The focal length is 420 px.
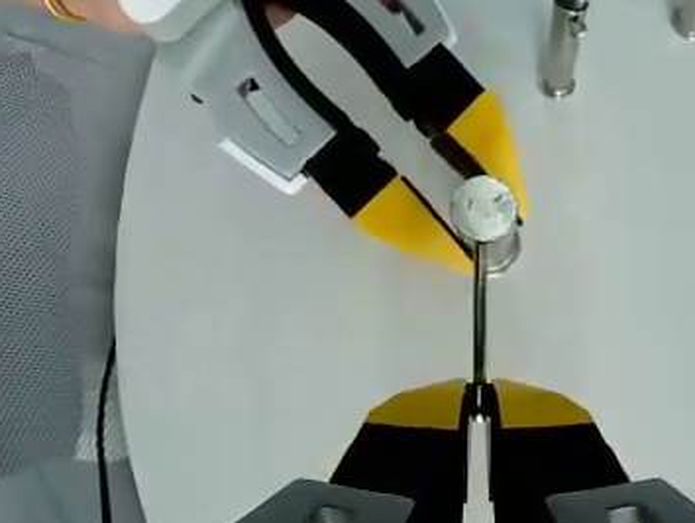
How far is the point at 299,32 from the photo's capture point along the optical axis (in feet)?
0.744

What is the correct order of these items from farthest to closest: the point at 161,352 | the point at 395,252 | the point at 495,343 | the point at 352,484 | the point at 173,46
the point at 161,352 > the point at 395,252 > the point at 495,343 > the point at 173,46 > the point at 352,484

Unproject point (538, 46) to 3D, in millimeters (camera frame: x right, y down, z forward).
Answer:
(93, -109, 174)

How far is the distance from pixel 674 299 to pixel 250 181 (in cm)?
21.5

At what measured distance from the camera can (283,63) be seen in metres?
0.120

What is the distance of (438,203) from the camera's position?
0.592 feet

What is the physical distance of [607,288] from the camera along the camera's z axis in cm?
15.0

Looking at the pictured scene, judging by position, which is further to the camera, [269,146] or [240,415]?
[240,415]

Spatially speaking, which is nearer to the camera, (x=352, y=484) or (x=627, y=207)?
(x=352, y=484)

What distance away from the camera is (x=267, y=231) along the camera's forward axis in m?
0.210

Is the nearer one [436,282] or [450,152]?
[450,152]

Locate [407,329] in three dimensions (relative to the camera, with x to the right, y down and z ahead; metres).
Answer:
(0.025, 0.030, 0.178)

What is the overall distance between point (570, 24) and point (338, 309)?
153 mm

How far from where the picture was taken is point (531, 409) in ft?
0.280

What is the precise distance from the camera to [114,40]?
0.878ft

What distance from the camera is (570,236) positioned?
158 mm

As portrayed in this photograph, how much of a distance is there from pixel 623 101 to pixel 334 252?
0.157 meters

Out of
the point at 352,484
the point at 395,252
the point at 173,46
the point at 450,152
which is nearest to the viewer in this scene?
the point at 352,484

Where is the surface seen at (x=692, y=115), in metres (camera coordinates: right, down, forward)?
(0.163, -0.067, 0.141)

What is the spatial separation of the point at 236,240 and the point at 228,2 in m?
0.127

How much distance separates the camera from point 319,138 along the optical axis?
0.122 m

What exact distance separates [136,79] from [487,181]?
0.304 m

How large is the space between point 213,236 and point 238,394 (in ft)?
0.273
